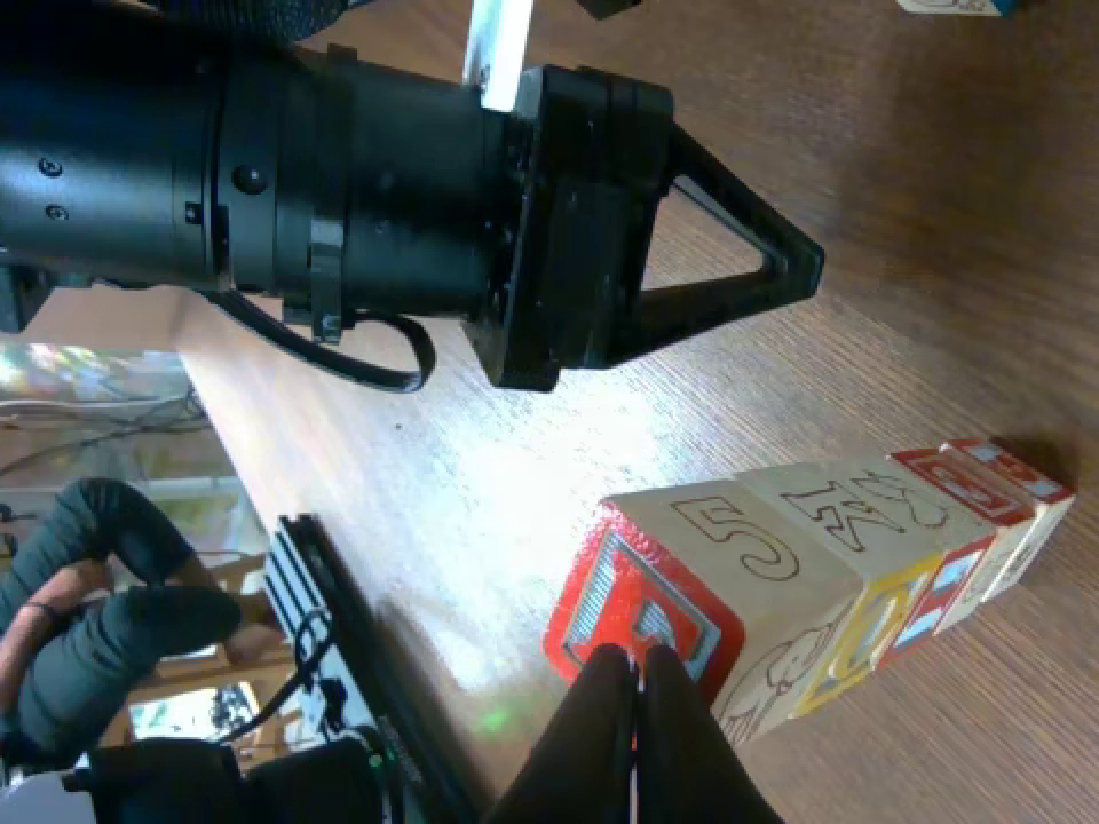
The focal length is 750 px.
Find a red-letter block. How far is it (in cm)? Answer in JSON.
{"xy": [699, 580], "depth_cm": 9.8}
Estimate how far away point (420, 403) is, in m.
0.420
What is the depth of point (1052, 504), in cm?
18.2
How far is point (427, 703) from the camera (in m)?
0.416
